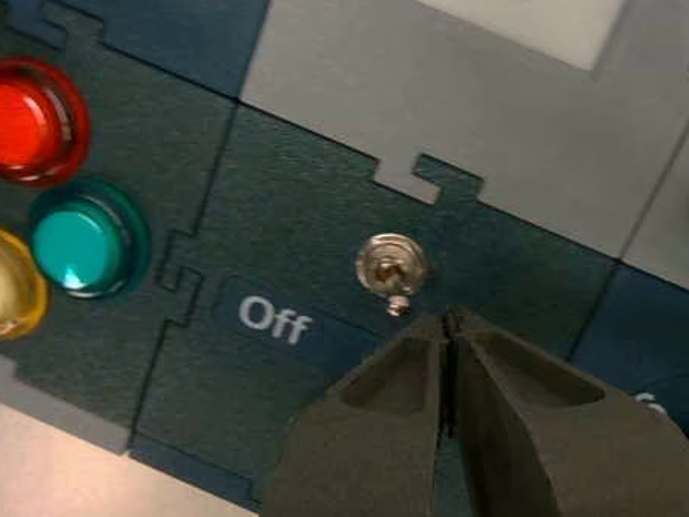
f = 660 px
Question: what's the real distance the switch at [392, 266] to pixel [682, 401]
(1) 3 in
(2) 1 in
(3) 2 in
Answer: (1) 3 in

Question: Give me the range from the camera to the switch at [392, 266].
(1) 6 in
(2) 4 in
(3) 10 in
(4) 3 in
Answer: (1) 6 in

Question: Pixel [336, 94] is less than 2 in from camera, true?
(1) No
(2) Yes
Answer: (1) No

Question: Tell me how far into the scene pixel [289, 240] sits, measured from the camera.
(1) 2 in
(2) 7 in
(3) 1 in
(4) 4 in
Answer: (2) 7 in

Question: Compute the depth of pixel [634, 16] in camera coordinates.
(1) 5 in
(2) 8 in
Answer: (1) 5 in

